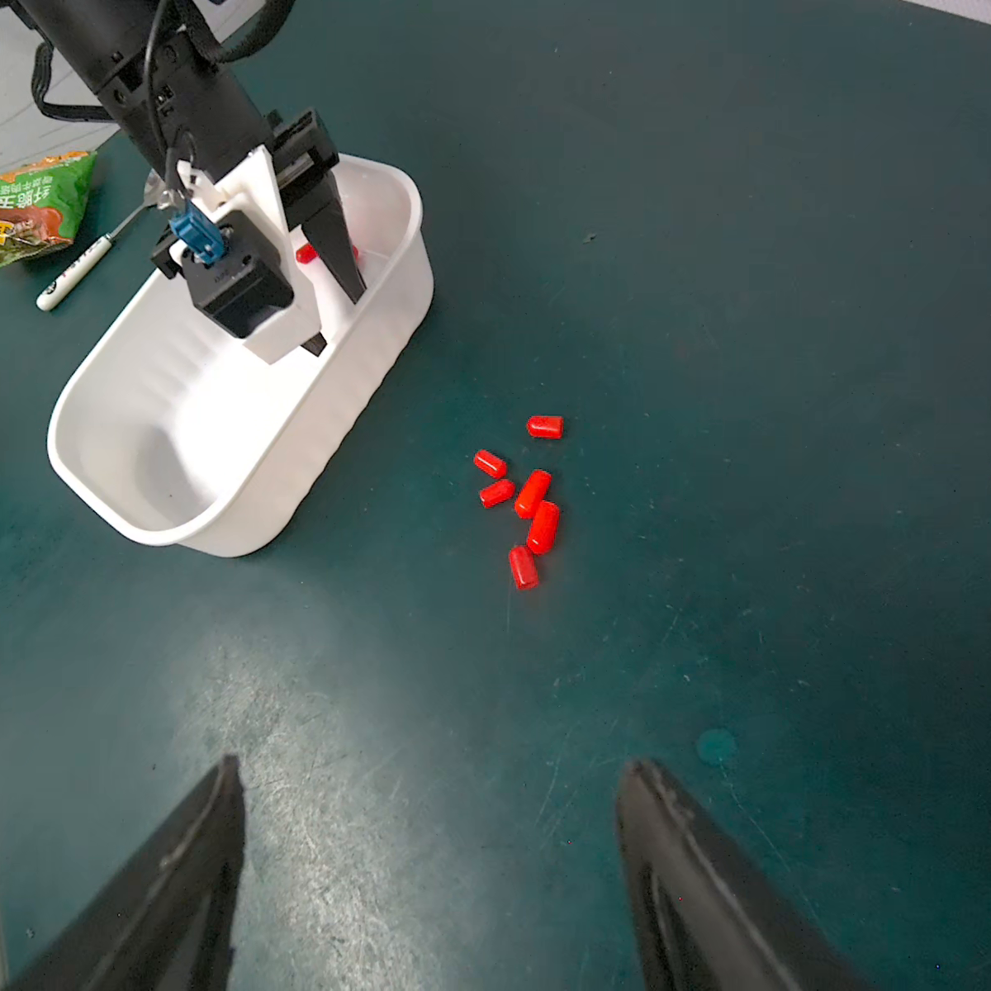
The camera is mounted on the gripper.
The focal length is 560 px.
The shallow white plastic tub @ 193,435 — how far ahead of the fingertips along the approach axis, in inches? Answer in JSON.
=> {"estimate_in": 12.1}
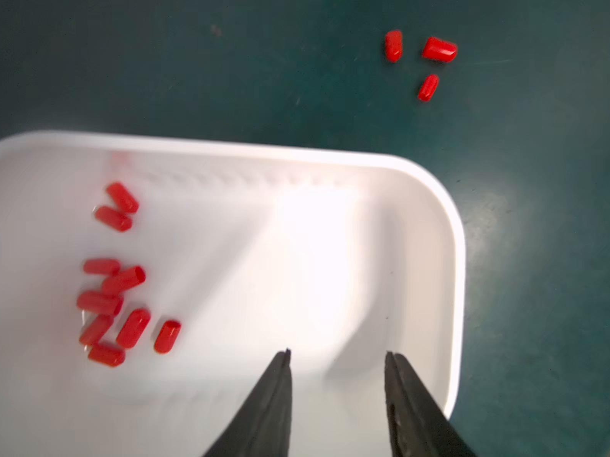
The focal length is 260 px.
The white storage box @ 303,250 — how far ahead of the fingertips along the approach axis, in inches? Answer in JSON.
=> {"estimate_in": 3.9}
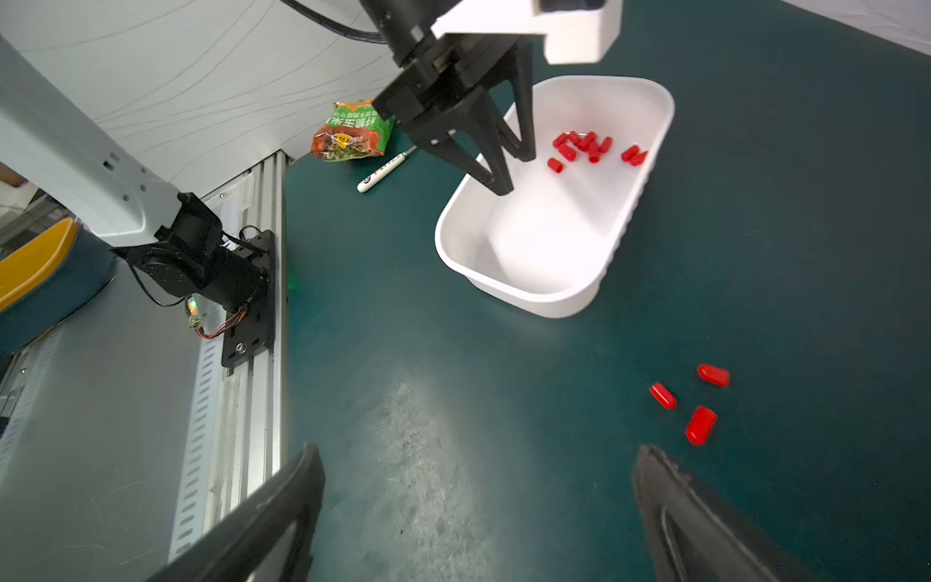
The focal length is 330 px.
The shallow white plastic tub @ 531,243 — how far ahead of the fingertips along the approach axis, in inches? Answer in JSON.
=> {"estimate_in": 11.2}
